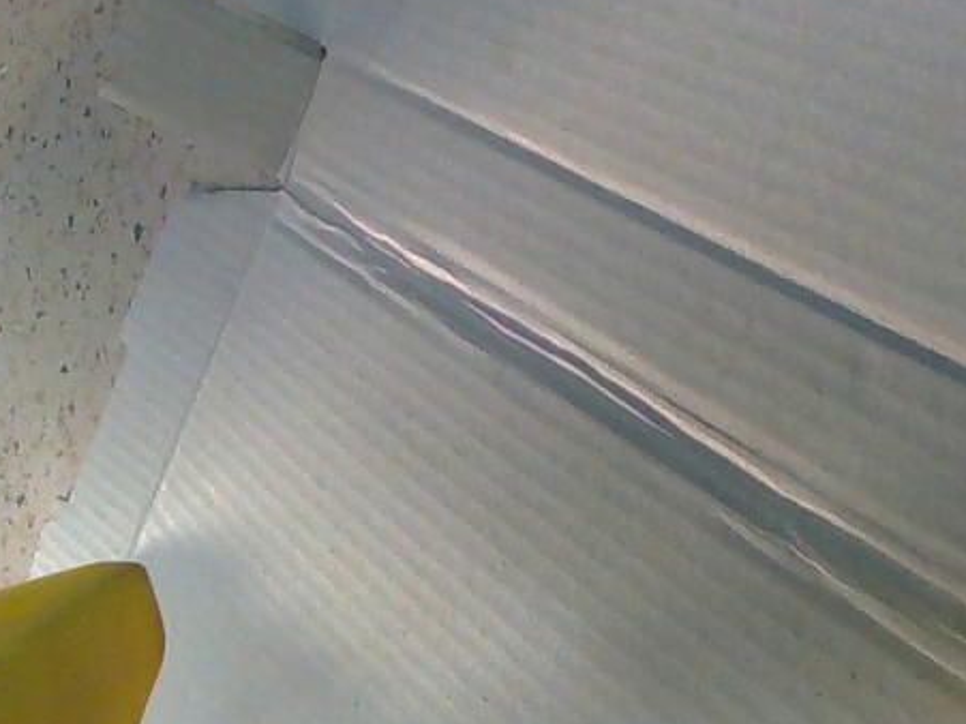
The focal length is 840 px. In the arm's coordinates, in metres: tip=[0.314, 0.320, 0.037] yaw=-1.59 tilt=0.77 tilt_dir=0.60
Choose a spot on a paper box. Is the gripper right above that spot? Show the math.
Paper box: pixel (729, 93)
Spot straight below the gripper: (666, 567)
Offset right in the picture: about 0.013 m
Offset up in the picture: about 0.065 m
Picture right, in the arm's axes = (cos(yaw), sin(yaw)) = (cos(-1.59), sin(-1.59)) = (-0.019, -1.000)
Picture up, in the arm's axes = (-sin(yaw), cos(yaw)) = (1.000, -0.019)
Move = offset right * picture right + offset up * picture up = 0.013 * (-0.019, -1.000) + 0.065 * (1.000, -0.019) = (0.065, -0.014) m
Goal = tip + move = (0.314, 0.320) + (0.065, -0.014) = (0.379, 0.306) m
Length of the move = sqrt(0.065^2 + (-0.014)^2) = 0.066 m
Lined up (within 0.02 m)? 0.066 >= 0.02, so no
